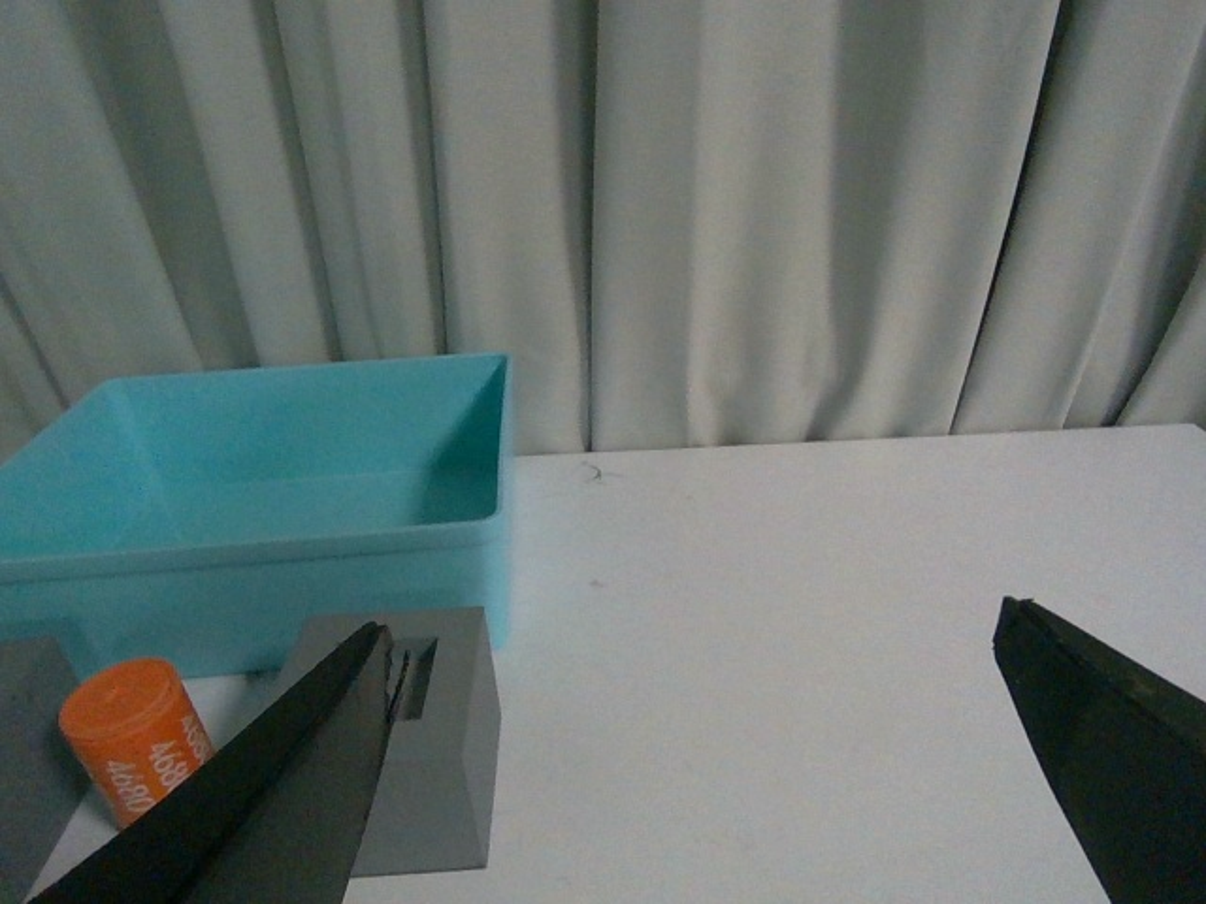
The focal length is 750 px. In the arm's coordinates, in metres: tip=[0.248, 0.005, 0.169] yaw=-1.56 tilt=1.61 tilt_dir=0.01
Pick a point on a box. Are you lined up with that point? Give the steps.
Box: pixel (244, 565)
Going straight down, the gripper lands: below the image
Gap right in the image ≈ -0.204 m
Gap up in the image ≈ 0.242 m
Image right, in the arm's axes = (cos(yaw), sin(yaw)) = (cos(-1.56), sin(-1.56)) = (0.011, -1.000)
Image up, in the arm's axes = (-sin(yaw), cos(yaw)) = (1.000, 0.011)
Move = gap right * image right + gap up * image up = -0.204 * (0.011, -1.000) + 0.242 * (1.000, 0.011) = (0.240, 0.207) m
Goal = tip + move = (0.248, 0.005) + (0.240, 0.207) = (0.488, 0.212) m
Distance to move = sqrt(0.240^2 + 0.207^2) = 0.317 m
Lined up (within 0.02 m)? 0.317 >= 0.02, so no
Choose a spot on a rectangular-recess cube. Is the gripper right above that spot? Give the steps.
Rectangular-recess cube: pixel (443, 752)
Going straight down, the gripper lands: below the image
Gap right in the image ≈ -0.079 m
Gap up in the image ≈ 0.130 m
Image right, in the arm's axes = (cos(yaw), sin(yaw)) = (cos(-1.56), sin(-1.56)) = (0.011, -1.000)
Image up, in the arm's axes = (-sin(yaw), cos(yaw)) = (1.000, 0.011)
Move = gap right * image right + gap up * image up = -0.079 * (0.011, -1.000) + 0.130 * (1.000, 0.011) = (0.129, 0.080) m
Goal = tip + move = (0.248, 0.005) + (0.129, 0.080) = (0.377, 0.085) m
Distance to move = sqrt(0.129^2 + 0.080^2) = 0.152 m
Lined up (within 0.02 m)? 0.152 >= 0.02, so no
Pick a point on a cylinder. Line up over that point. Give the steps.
Cylinder: pixel (132, 741)
Going straight down, the gripper lands: below the image
Gap right in the image ≈ -0.215 m
Gap up in the image ≈ 0.144 m
Image right, in the arm's axes = (cos(yaw), sin(yaw)) = (cos(-1.56), sin(-1.56)) = (0.011, -1.000)
Image up, in the arm's axes = (-sin(yaw), cos(yaw)) = (1.000, 0.011)
Move = gap right * image right + gap up * image up = -0.215 * (0.011, -1.000) + 0.144 * (1.000, 0.011) = (0.142, 0.217) m
Goal = tip + move = (0.248, 0.005) + (0.142, 0.217) = (0.390, 0.222) m
Distance to move = sqrt(0.142^2 + 0.217^2) = 0.259 m
Lined up before the move (within 0.02 m)? 0.259 >= 0.02, so no
